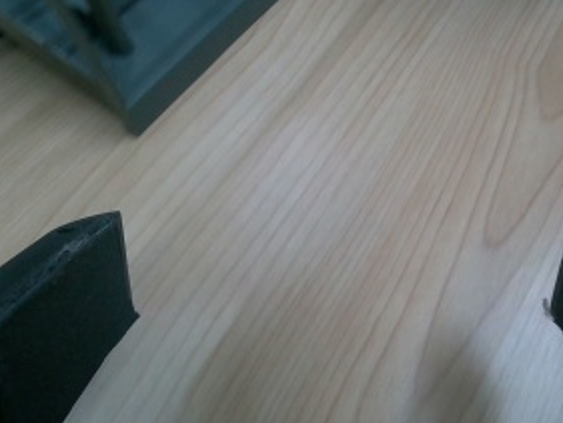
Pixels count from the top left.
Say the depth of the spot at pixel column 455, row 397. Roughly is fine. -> About 4 inches
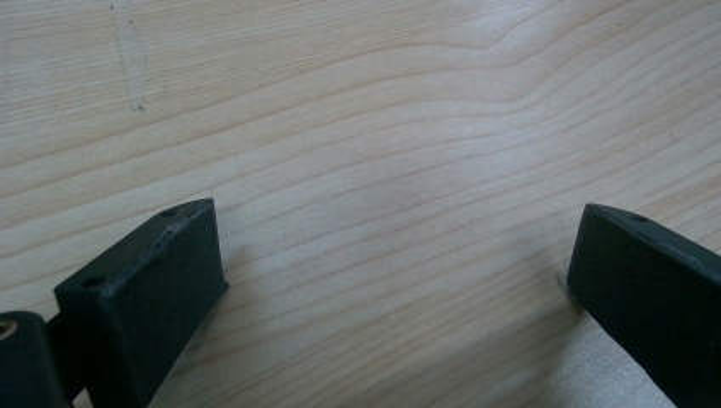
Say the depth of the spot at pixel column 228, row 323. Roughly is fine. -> About 4 inches
